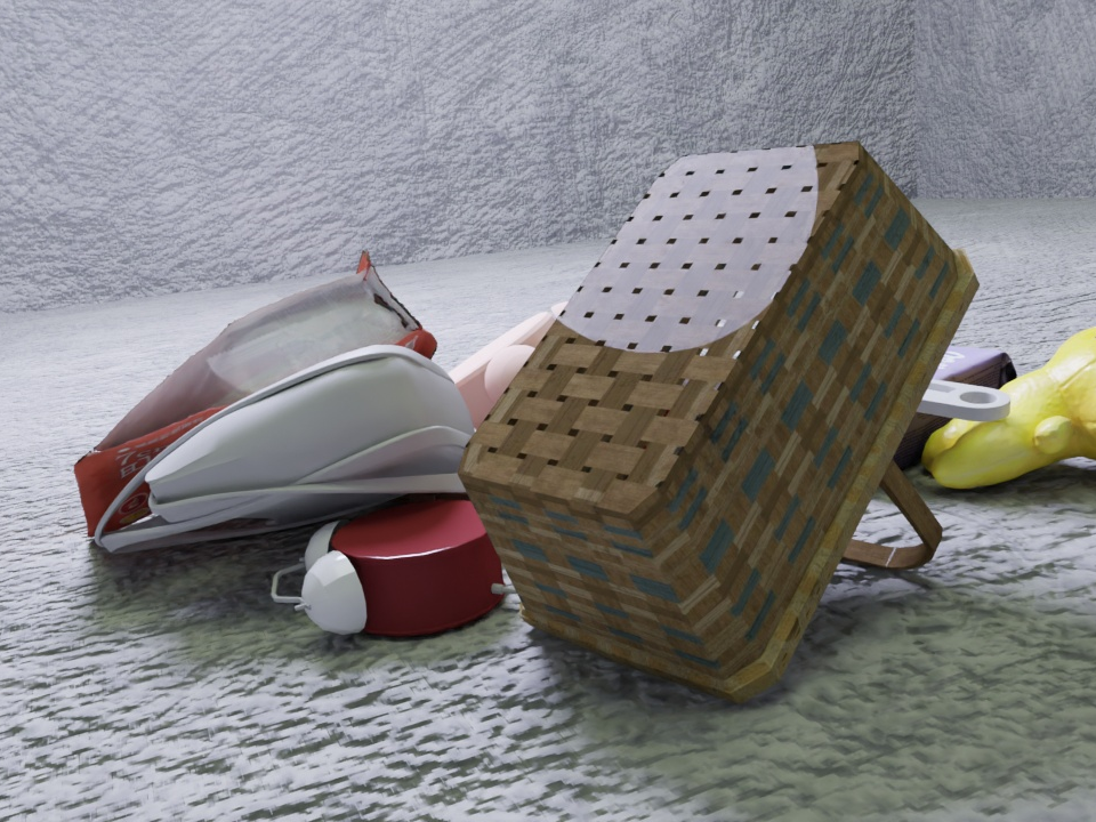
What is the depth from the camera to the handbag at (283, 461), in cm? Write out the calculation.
Edge pixels: (105, 511), (470, 434)
True size across the line of sight ≈ 22.3 cm
Apparent size = √((470 - 105)² + (511 - 434)²) = 373 px
Focal length ≈ 1050 px
Depth = focal length · true size / apparent size = 1050 · 22.3 / 373 = 62.8 cm
